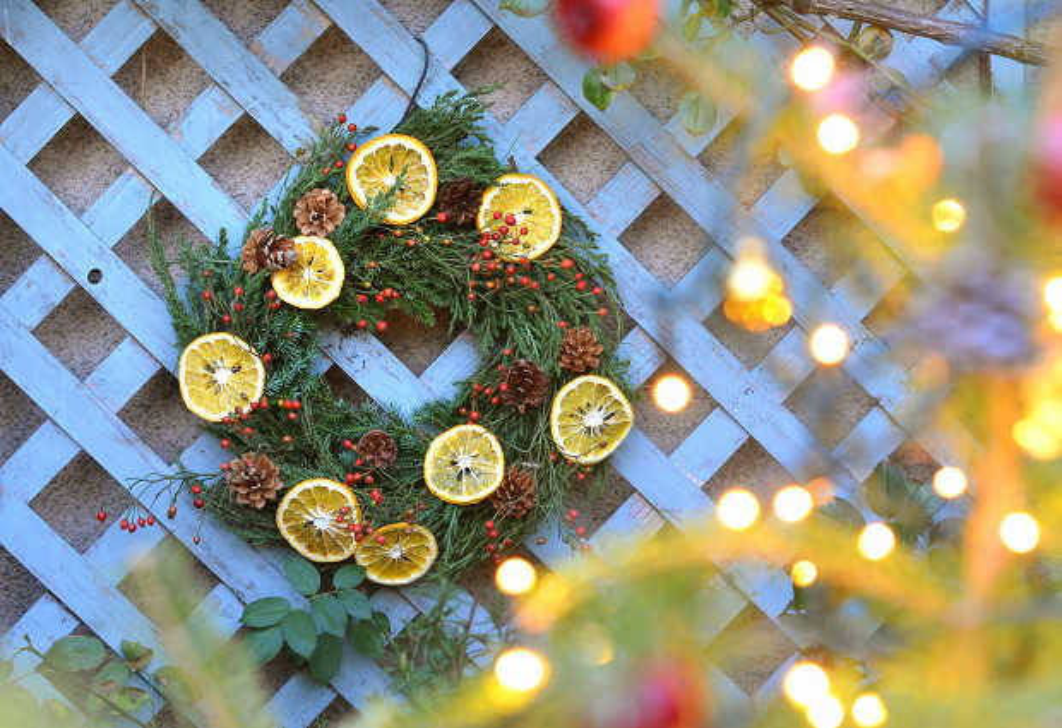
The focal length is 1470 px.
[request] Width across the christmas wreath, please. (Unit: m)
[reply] 0.310m
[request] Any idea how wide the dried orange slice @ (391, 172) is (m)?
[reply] 0.064m
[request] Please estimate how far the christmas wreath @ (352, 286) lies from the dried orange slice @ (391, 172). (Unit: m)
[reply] 0.085m
